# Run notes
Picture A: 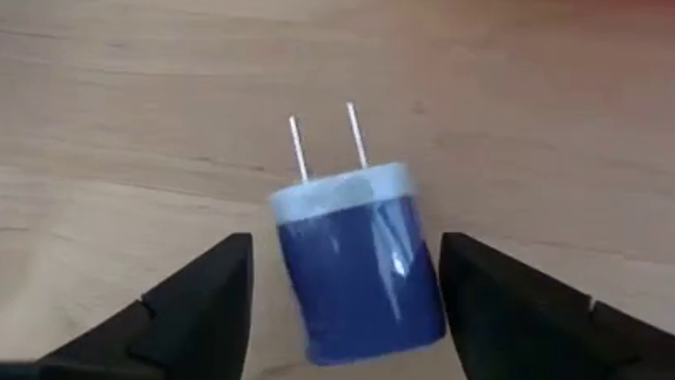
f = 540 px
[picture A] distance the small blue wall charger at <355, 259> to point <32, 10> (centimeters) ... 11.3
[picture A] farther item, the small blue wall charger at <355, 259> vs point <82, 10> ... point <82, 10>
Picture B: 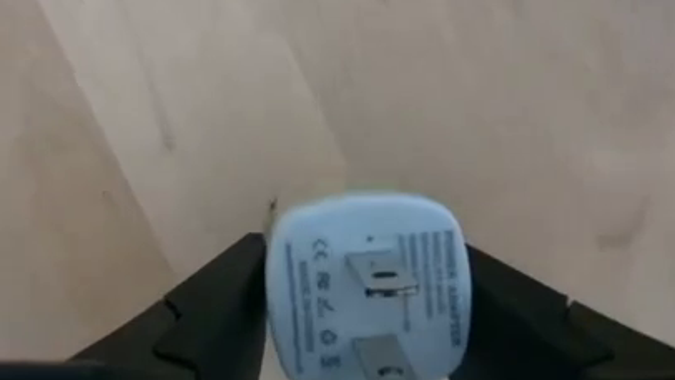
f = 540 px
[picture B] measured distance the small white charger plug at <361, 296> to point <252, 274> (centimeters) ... 1.8
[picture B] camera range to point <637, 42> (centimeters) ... 13.3
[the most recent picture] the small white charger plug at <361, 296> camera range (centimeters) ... 8.0
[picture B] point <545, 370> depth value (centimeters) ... 6.7
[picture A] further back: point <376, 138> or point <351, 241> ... point <376, 138>
